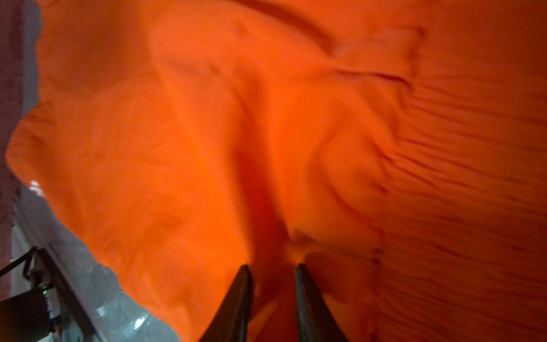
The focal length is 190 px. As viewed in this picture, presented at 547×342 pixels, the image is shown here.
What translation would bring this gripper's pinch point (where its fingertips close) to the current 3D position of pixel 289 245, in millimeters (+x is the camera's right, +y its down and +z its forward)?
(10, -15, -2)

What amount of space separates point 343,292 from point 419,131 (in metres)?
0.066

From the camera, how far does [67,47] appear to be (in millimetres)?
237

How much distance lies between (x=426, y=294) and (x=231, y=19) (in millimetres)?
141

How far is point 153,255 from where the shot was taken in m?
0.145

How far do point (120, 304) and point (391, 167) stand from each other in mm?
277

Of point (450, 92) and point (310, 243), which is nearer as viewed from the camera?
point (450, 92)

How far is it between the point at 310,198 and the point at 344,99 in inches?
1.62

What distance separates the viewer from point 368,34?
0.073m

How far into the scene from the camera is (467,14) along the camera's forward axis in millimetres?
64

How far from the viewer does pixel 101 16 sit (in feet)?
0.623

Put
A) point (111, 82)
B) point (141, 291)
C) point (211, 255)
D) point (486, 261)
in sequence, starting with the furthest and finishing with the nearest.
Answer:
point (111, 82), point (141, 291), point (211, 255), point (486, 261)

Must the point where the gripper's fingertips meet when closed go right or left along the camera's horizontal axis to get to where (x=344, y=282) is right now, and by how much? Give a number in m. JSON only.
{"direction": "right", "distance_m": 0.032}

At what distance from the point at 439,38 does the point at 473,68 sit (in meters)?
0.014

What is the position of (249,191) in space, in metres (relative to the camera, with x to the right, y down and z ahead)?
(-0.011, 0.012, 0.099)

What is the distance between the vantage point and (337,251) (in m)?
0.082

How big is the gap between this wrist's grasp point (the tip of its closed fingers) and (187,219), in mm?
66

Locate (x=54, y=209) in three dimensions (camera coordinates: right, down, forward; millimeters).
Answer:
(-279, 52, 248)

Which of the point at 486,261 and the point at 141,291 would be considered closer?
the point at 486,261

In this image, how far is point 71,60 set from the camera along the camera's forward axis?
0.759ft

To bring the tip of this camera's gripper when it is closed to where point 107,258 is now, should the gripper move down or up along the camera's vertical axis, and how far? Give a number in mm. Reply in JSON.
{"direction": "down", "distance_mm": 35}

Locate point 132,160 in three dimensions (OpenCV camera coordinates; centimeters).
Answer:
(-11.8, -0.5, 16.5)

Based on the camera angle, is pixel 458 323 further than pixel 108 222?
No

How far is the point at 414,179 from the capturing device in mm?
69

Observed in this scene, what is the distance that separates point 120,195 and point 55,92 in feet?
0.672

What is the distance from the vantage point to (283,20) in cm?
8.9

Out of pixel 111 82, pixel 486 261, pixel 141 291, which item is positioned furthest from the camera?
pixel 111 82
